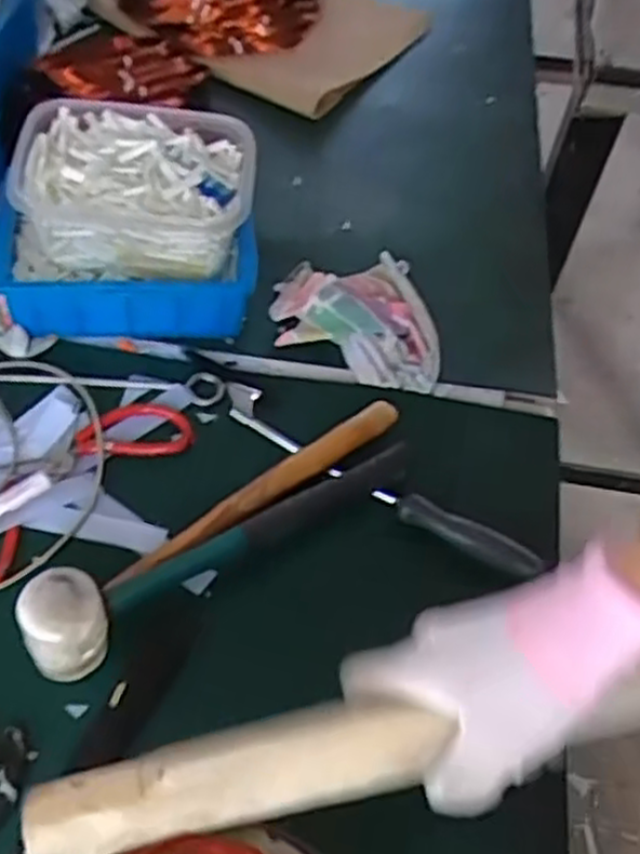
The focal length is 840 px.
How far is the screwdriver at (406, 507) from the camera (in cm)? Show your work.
Opposite edges: (230, 418), (541, 573)
Real span across the line of sight ≈ 25.1 cm
Apparent span = √((541 - 230)² + (573 - 418)²) = 347 px
Depth = focal length · real span / apparent span = 840 · 25.1 / 347 = 60.8 cm
